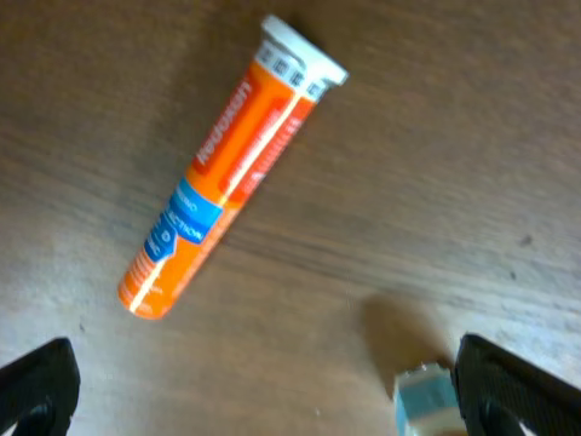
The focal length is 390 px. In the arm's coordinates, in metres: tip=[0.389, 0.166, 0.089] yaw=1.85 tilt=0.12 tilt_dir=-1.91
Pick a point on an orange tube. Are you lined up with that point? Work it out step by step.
Orange tube: at (291, 74)
Going straight down, the gripper lands at: (289, 209)
Offset right in the picture ≈ 0.001 m
Offset up in the picture ≈ 0.063 m
Picture right, in the arm's axes = (cos(yaw), sin(yaw)) = (cos(1.85), sin(1.85)) = (-0.276, 0.961)
Picture up, in the arm's axes = (-sin(yaw), cos(yaw)) = (-0.961, -0.276)
Move = offset right × picture right + offset up × picture up = 0.001 × (-0.276, 0.961) + 0.063 × (-0.961, -0.276) = (-0.061, -0.016) m
Target = tip + move = (0.389, 0.166) + (-0.061, -0.016) = (0.328, 0.150) m
Length of the move = √((-0.061)² + (-0.016)²) = 0.063 m
Lined up (within 0.02 m)? 0.063 ≥ 0.02, so no
